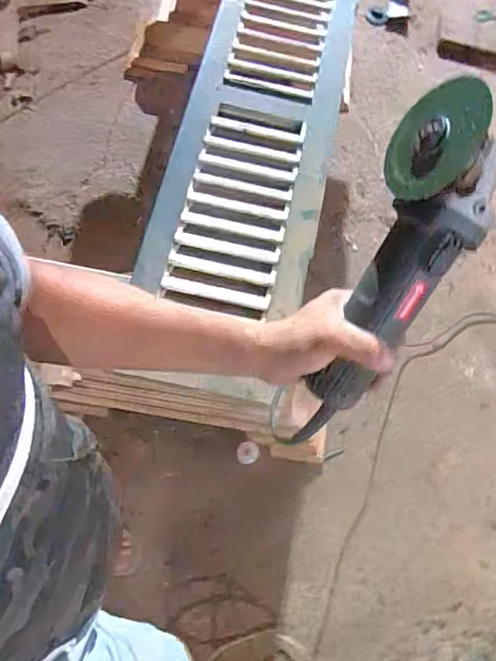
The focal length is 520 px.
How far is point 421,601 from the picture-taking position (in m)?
1.329

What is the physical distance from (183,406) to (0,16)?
4.698 ft

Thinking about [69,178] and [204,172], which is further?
[69,178]

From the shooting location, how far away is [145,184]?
161.3 cm

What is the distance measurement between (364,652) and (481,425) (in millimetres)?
650

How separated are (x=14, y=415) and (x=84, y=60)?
1729 mm

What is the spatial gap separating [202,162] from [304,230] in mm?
215

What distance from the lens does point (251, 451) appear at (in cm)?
136.1

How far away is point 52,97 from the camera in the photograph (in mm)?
1584

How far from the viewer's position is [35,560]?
288 millimetres

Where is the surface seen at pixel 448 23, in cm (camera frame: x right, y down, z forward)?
(75.5, -116.2, 180.6)

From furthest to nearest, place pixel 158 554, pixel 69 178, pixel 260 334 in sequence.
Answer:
pixel 69 178 → pixel 158 554 → pixel 260 334

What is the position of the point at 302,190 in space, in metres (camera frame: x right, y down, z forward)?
(0.098, -0.255, 0.891)

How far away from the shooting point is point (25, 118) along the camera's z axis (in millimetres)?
1569

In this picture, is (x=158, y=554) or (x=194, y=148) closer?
(x=194, y=148)

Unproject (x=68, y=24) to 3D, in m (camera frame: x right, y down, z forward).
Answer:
(-0.601, -1.040, 1.686)

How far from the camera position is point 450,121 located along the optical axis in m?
0.375

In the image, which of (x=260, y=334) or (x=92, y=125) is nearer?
(x=260, y=334)

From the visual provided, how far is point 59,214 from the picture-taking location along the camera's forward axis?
1.569m

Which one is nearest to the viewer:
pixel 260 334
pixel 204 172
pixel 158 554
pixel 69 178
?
pixel 260 334

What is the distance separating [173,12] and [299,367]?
5.092 feet

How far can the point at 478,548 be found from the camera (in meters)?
1.357

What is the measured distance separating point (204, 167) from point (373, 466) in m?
0.966
